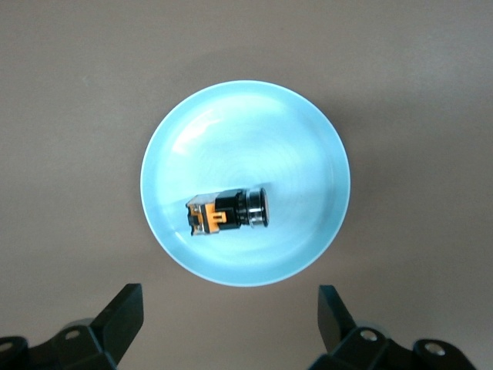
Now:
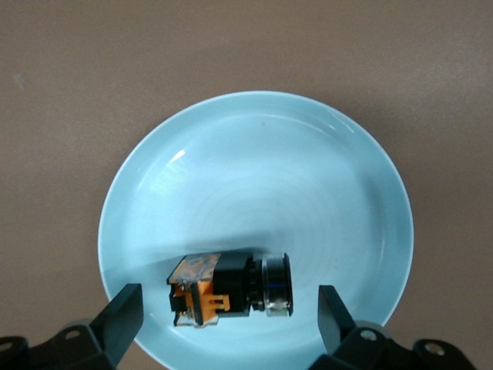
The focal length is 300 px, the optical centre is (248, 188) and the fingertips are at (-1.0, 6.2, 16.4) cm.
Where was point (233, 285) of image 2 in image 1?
[228, 206]
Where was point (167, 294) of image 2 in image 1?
[186, 215]
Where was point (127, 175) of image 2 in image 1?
[157, 140]
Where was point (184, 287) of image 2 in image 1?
[196, 209]
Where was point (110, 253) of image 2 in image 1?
[148, 193]
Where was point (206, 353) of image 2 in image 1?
[213, 262]
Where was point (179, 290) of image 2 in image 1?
[193, 211]
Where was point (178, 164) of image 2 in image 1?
[190, 132]
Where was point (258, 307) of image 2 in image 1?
[245, 222]
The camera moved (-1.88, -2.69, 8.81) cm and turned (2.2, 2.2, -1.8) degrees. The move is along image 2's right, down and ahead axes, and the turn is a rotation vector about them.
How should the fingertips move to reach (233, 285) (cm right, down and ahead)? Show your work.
Same point in image 1: (228, 206)
Lens distortion: small
Corrected for the turn = (228, 206) rotated by (-2.2, -2.2, 1.8) degrees = (216, 217)
Disparity in y = 217 - 285 = -68 px
Pixels from centre = 217 - 188 = 29 px
Depth = (focal length * move down - pixels from centre * move ahead) / disparity = (300 * (-2.69) - 29 * 8.81) / (-68) = (-807 - 255.49) / (-68) = -1062.49 / (-68) = 15.6 cm
Right of the camera = (x - centre x) * depth / focal length = (233 - 248) * 15.6 / 300 = -0.8 cm
Down from the camera = (y - centre y) * depth / focal length = (285 - 188) * 15.6 / 300 = 5.0 cm
Offset = (right, down, depth) - fingertips = (-0.8, 5.0, 15.6) - (-1.0, 6.2, 16.4) = (0.2, -1.2, -0.8) cm
Between the fingers? maybe
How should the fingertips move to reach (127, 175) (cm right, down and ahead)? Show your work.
Same point in image 1: (157, 140)
Lens distortion: small
Corrected for the turn = (157, 140) rotated by (-2.2, -2.2, 1.8) degrees = (146, 148)
Disparity in y = 148 - 175 = -27 px
Pixels from centre = 148 - 188 = -40 px
Depth = (focal length * move down - pixels from centre * move ahead) / disparity = (300 * (-2.69) - (-40) * 8.81) / (-27) = (-807 - (-352.4)) / (-27) = -454.6 / (-27) = 16.8 cm
Right of the camera = (x - centre x) * depth / focal length = (127 - 248) * 16.8 / 300 = -6.8 cm
Down from the camera = (y - centre y) * depth / focal length = (175 - 188) * 16.8 / 300 = -0.7 cm
Offset = (right, down, depth) - fingertips = (-6.8, -0.7, 16.8) - (-1.0, 6.2, 16.4) = (-5.8, -6.9, 0.4) cm
Between the fingers? no
